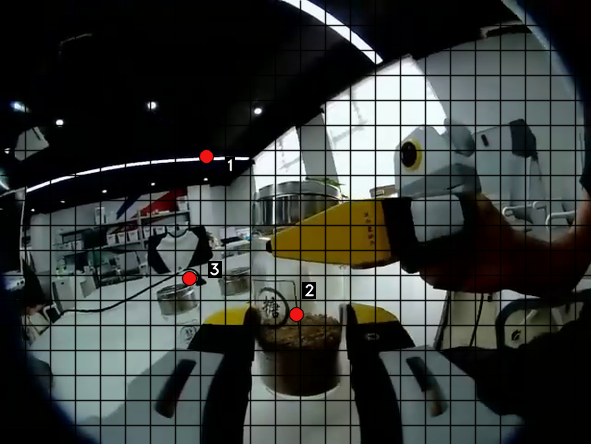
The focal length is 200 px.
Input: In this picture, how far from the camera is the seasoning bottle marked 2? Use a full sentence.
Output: From where the picture was taken, the seasoning bottle marked 2 is about 84 mm away.
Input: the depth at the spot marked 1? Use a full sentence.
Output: The camera sees the spot marked 1 at a depth of 3429 mm.
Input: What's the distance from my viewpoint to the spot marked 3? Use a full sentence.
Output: In camera coordinates, the spot marked 3 has a depth of 650 mm.
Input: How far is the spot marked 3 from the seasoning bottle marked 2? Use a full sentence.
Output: The distance of the spot marked 3 from the seasoning bottle marked 2 is about 739 mm.
